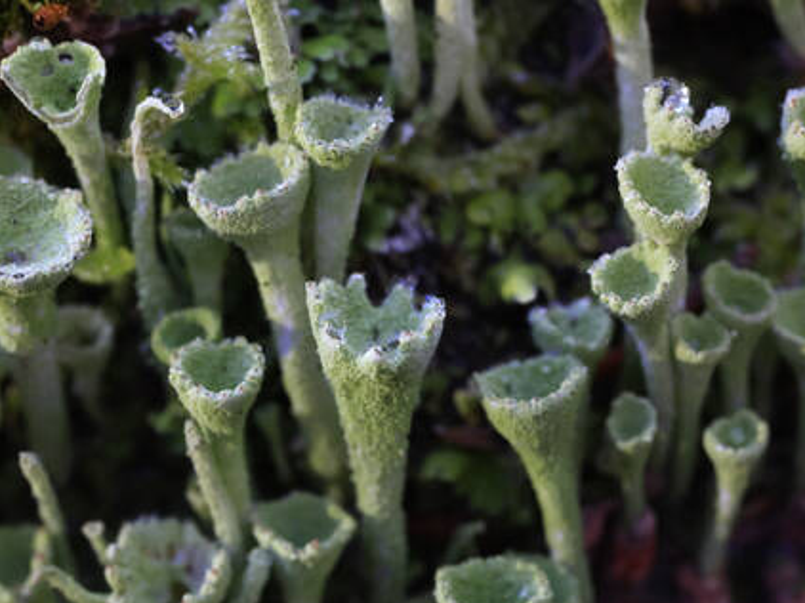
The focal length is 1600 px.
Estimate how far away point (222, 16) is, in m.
0.070
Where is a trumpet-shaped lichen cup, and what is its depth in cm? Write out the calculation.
Pixel: (275, 266)
Endpoints: (241, 155), (336, 483)
Size in pixels = √((336 − 241)² + (483 − 155)²) = 341 px
Actual size ≈ 1.4 cm
Distance from the camera = focal length × actual size / size in pixels = 1600 × 1.4 / 341 = 6.6 cm
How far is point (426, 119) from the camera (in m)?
0.075
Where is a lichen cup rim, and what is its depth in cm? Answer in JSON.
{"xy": [4, 268], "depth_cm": 6.3}
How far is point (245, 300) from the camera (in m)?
0.077
